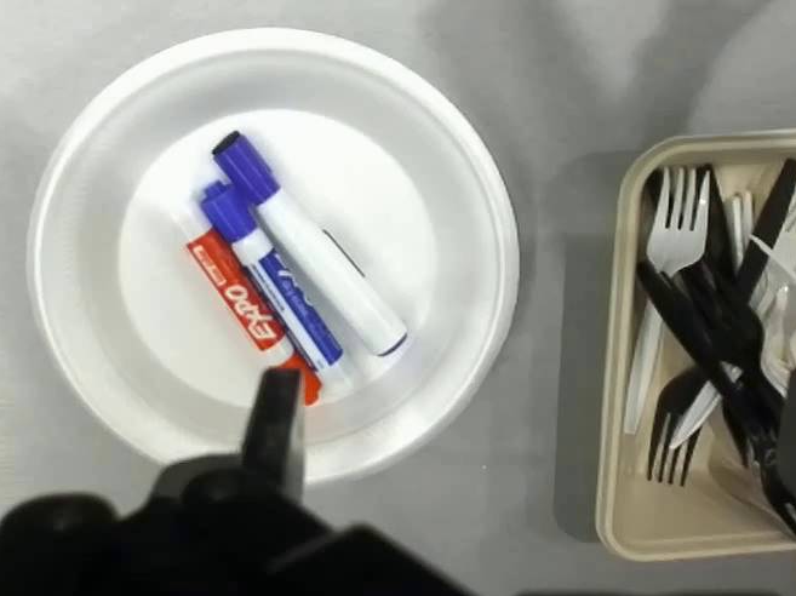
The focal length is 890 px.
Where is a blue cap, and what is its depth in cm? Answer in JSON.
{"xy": [236, 155], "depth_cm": 39.6}
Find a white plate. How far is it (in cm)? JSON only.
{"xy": [366, 139], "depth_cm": 41.2}
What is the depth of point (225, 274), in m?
0.413
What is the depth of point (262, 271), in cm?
41.3
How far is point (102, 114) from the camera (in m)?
0.380
